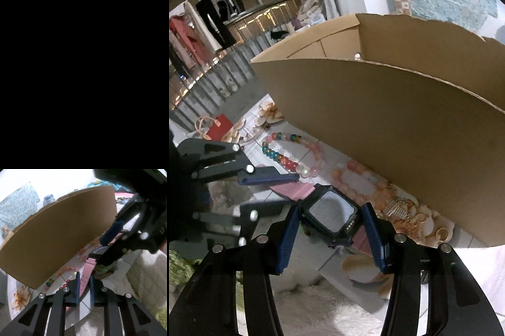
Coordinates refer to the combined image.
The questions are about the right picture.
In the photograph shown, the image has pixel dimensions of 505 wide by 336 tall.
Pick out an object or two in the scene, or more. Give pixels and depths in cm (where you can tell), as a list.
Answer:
- black case (331, 216)
- cardboard box (405, 129)
- ring (441, 233)
- peach bead bracelet (360, 180)
- small red bag (220, 126): 121.3 cm
- multicoloured bead bracelet (280, 157)

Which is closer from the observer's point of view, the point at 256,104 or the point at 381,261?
the point at 381,261

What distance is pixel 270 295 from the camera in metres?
0.042

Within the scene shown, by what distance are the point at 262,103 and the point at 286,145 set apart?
18.3 centimetres

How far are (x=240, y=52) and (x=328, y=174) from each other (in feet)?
8.802

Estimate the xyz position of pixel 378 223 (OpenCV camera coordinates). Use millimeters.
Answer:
(25, 33, 89)

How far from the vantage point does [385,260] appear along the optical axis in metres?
0.065

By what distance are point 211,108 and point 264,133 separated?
2463 mm

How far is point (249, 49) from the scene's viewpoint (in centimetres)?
164.7

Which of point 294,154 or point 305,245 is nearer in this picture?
point 305,245

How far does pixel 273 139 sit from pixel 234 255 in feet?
0.699

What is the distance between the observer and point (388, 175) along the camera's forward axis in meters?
0.155

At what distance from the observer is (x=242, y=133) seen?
0.943 ft

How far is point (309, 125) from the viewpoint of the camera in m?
0.200

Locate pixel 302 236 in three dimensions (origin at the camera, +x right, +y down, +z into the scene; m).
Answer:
(-0.038, 0.075, 0.159)

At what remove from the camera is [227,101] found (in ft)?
6.319

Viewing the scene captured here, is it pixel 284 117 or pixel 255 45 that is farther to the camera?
pixel 255 45

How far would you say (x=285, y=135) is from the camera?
0.236 m
